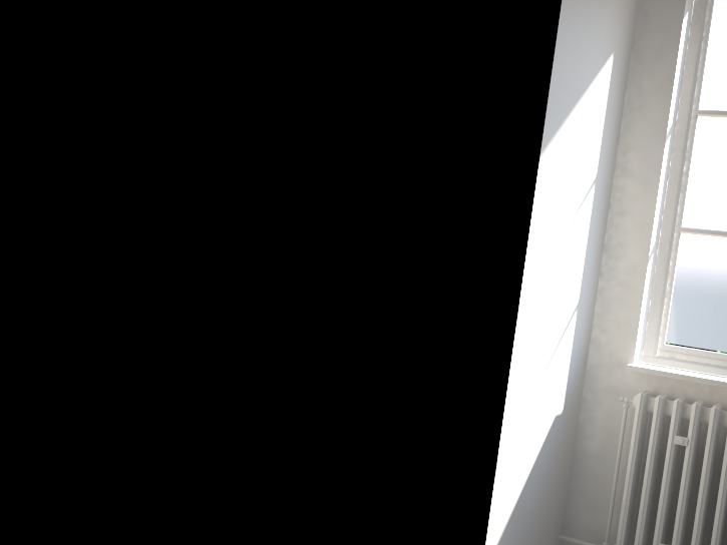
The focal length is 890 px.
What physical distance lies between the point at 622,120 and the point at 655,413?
113cm

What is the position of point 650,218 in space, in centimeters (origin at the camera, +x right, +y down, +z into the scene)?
(110, -20, 341)

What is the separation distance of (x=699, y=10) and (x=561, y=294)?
1354mm

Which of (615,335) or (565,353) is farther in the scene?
(615,335)

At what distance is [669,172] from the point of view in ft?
11.6

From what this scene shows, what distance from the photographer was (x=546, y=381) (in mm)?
3033

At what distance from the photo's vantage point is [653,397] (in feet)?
11.1

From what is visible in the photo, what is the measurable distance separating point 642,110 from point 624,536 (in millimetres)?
1609

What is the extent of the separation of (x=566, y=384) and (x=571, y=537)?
0.68m

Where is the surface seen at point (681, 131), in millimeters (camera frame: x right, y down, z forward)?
(1254, -555, 3519)

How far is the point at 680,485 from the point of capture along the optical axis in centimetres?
331

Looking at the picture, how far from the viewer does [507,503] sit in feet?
9.30

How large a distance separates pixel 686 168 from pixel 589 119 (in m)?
0.67

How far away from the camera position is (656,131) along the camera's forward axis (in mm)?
3414

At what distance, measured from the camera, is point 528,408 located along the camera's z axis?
9.52ft

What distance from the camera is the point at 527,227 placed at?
2.05 meters

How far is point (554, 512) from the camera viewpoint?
335 cm

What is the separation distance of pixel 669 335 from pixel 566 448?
0.63m

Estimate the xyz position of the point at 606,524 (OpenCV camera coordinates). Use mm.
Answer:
(939, 976, 3430)
